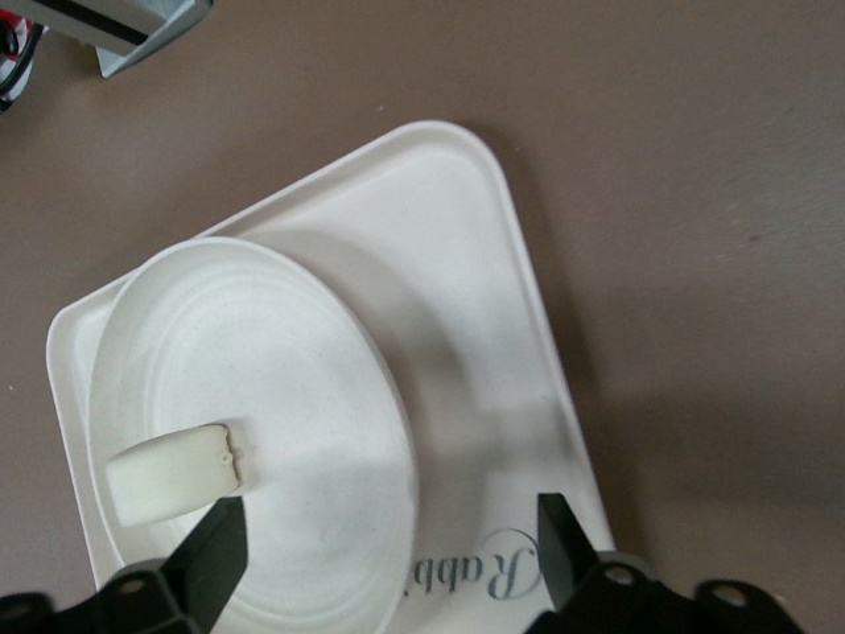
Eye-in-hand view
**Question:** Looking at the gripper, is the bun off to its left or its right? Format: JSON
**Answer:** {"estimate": "left"}

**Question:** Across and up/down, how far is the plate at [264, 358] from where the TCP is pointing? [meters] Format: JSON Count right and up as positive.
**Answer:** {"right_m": -0.061, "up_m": 0.034}

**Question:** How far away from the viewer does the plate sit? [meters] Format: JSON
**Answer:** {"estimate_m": 0.229}

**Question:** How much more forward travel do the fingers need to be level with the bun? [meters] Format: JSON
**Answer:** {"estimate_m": 0.057}

